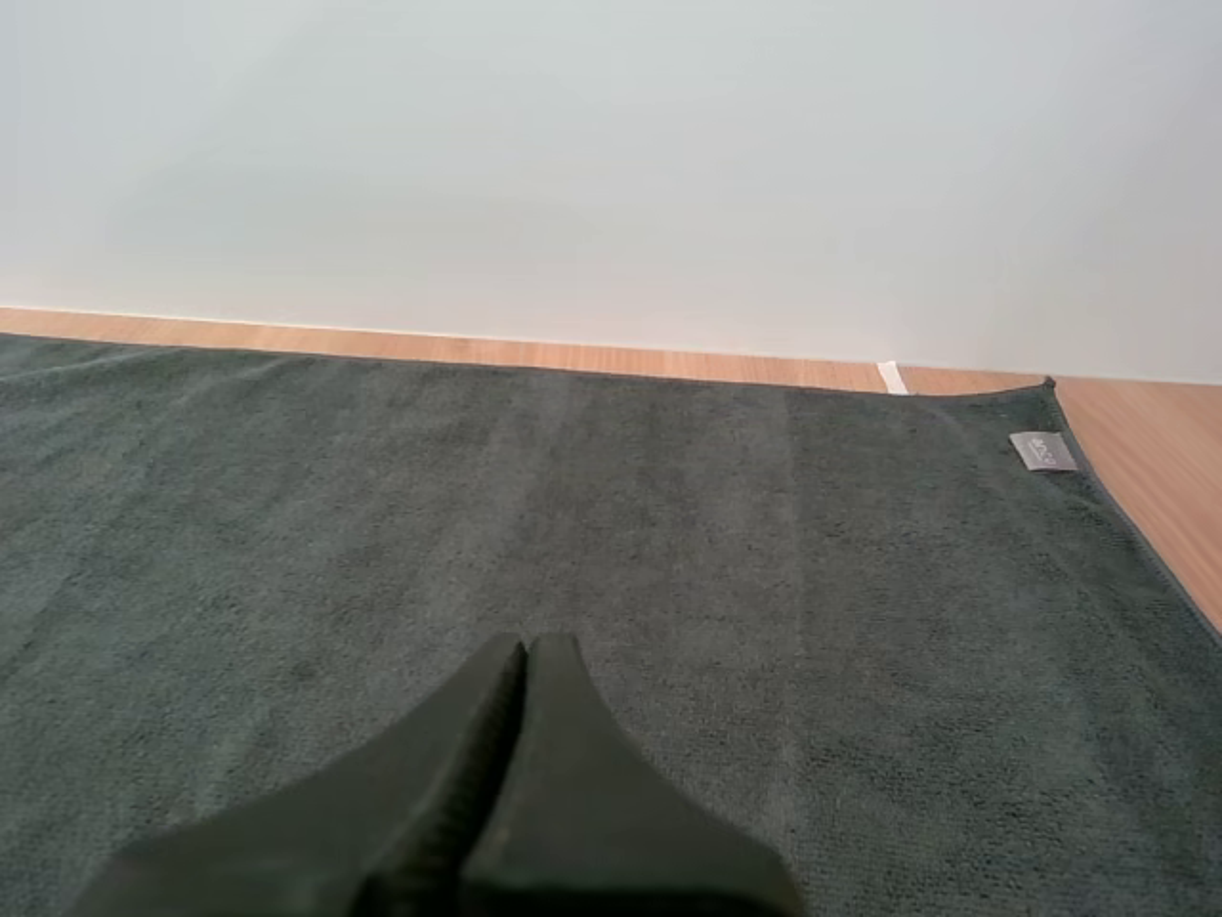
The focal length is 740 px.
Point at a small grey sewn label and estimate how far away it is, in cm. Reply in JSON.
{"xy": [1041, 449], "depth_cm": 39.9}
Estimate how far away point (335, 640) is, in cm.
27.5
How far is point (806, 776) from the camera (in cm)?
23.9
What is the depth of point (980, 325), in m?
0.457
